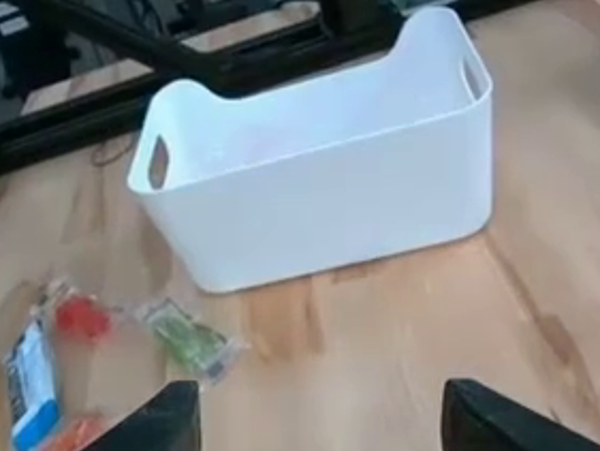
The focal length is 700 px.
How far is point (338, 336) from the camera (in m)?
0.357
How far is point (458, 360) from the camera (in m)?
0.321
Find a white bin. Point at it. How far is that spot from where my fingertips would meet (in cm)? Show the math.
Where the fingertips would meet: at (341, 416), depth ≈ 10.9 cm
White bin: at (293, 182), depth ≈ 34.8 cm
Forward = object depth - fingertip depth = 34.8 - 10.9 = 23.9 cm
Right of the fingertips ≈ -0.1 cm
Down from the fingertips ≈ -7.6 cm
Distance = √(forward² + right² + down²) = √(23.9² + (-0.1)² + (-7.6)²) = 25.1 cm
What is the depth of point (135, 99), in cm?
62.6
